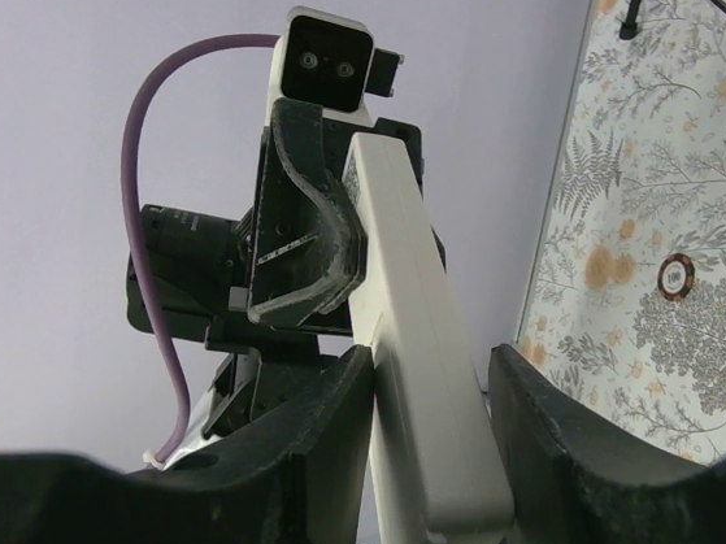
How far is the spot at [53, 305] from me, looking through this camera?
about 27 in
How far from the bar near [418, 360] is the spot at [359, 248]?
about 2 in
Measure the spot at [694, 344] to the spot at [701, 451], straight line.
about 3 in
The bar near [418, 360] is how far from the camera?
about 5 in
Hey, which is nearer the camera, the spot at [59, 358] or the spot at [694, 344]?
the spot at [694, 344]
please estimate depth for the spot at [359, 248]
about 7 in
